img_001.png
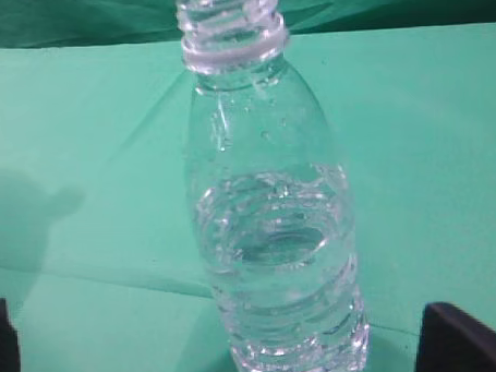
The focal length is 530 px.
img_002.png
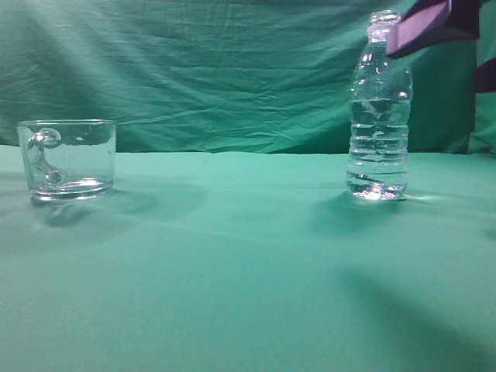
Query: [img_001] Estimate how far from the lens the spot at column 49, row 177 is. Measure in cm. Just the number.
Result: 43.9
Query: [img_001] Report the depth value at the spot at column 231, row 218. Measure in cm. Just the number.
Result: 16.8
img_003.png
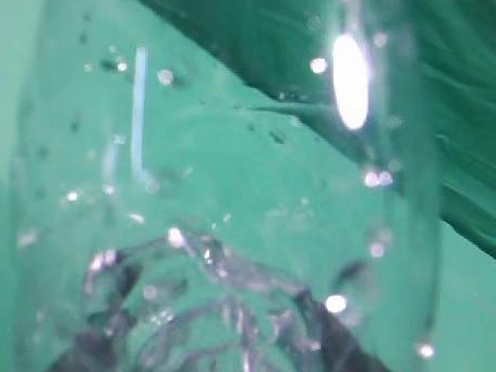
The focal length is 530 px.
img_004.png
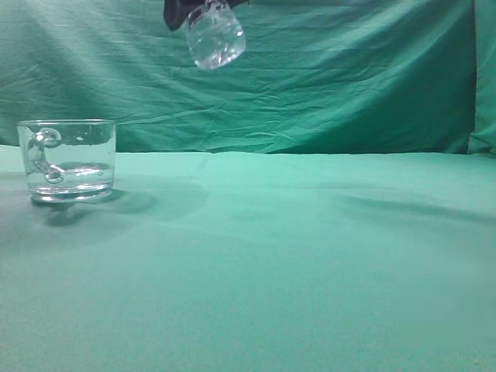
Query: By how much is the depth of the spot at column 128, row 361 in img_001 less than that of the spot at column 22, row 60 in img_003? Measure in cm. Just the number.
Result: 15.9
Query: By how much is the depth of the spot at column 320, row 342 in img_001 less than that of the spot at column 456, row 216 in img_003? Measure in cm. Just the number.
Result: 24.7
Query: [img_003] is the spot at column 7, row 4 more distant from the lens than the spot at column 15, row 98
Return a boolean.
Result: true
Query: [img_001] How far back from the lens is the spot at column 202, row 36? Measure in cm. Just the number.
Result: 13.4
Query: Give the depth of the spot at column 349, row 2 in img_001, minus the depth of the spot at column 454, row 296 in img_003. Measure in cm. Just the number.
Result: 12.6
